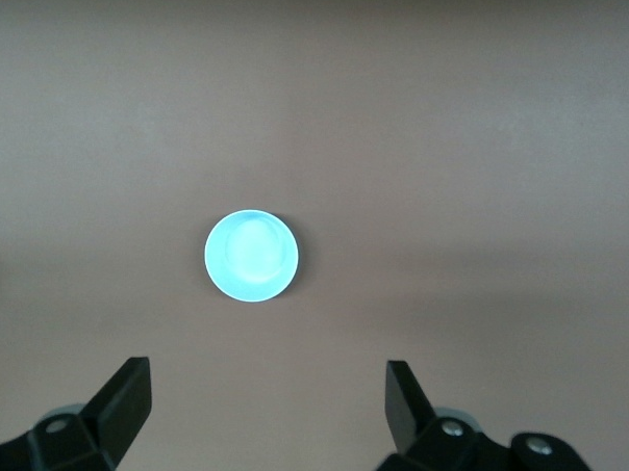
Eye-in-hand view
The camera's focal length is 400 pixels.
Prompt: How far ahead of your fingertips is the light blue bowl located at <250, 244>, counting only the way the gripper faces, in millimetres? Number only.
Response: 390

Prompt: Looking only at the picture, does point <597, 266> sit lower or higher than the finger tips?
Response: higher

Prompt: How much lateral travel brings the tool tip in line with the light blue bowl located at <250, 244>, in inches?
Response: left: 2

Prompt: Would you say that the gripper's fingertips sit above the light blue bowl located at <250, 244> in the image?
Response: no

